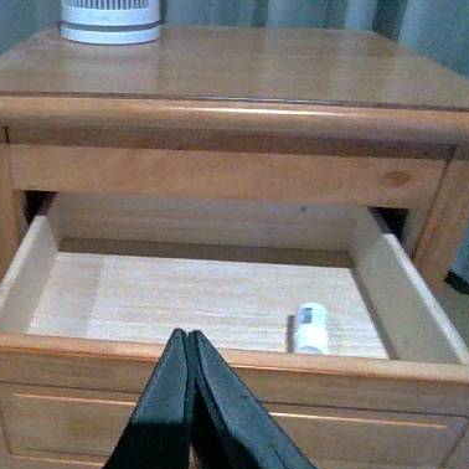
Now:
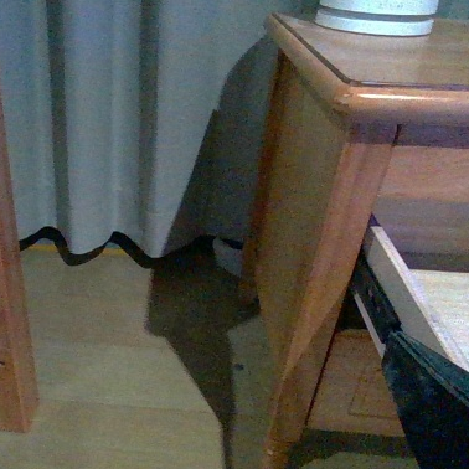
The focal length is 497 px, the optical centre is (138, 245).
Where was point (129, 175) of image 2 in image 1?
hidden
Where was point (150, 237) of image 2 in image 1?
hidden
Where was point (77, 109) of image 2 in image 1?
hidden
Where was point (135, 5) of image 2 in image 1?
hidden
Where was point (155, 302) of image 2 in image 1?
hidden
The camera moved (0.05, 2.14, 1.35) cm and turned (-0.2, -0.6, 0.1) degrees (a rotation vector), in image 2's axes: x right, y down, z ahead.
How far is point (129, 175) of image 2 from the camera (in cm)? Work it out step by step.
Match in image 1: hidden, so can't triangulate
Depth ≈ 95.2 cm
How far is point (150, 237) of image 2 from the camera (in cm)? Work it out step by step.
Match in image 1: hidden, so can't triangulate
Depth ≈ 96.8 cm
